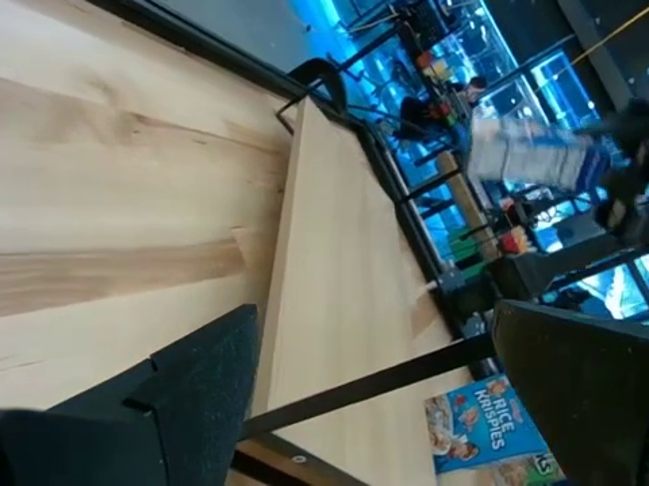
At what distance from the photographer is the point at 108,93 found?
0.318 m

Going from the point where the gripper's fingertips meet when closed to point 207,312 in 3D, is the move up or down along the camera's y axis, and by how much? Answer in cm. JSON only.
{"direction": "down", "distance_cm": 2.8}

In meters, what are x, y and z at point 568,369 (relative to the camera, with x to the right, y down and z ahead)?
(0.042, 0.022, 0.074)

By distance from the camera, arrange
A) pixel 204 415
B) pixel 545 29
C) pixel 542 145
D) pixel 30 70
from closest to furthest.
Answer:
pixel 204 415
pixel 30 70
pixel 542 145
pixel 545 29

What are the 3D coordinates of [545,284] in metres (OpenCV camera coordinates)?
(0.365, 0.068, 0.710)

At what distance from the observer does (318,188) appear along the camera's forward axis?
0.427 metres

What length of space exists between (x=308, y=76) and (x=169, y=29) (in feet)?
1.124

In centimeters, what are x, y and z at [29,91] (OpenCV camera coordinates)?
(-17.5, -9.0, 26.3)

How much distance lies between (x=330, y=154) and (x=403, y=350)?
0.751ft

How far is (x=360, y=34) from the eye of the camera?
3.969m

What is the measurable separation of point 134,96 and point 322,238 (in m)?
0.186

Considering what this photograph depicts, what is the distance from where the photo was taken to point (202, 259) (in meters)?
0.324

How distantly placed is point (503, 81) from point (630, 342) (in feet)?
13.623

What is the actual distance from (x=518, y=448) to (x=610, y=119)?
0.335m

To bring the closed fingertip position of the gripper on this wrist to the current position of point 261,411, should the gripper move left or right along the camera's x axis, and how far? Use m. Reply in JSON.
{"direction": "left", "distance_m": 0.047}

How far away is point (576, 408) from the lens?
72mm

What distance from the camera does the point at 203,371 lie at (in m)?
0.074

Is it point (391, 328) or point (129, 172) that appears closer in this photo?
point (129, 172)

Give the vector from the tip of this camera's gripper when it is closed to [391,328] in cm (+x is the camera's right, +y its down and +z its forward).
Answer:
(5.1, 6.2, 30.9)

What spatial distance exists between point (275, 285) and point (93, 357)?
0.387ft

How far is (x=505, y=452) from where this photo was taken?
41.0 centimetres

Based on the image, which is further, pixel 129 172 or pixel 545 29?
pixel 545 29

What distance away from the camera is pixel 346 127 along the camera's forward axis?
771 millimetres

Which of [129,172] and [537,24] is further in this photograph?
[537,24]

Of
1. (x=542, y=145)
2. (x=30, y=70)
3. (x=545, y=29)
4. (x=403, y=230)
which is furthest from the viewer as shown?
(x=545, y=29)

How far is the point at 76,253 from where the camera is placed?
24.2 cm

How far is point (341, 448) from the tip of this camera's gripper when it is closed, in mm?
193
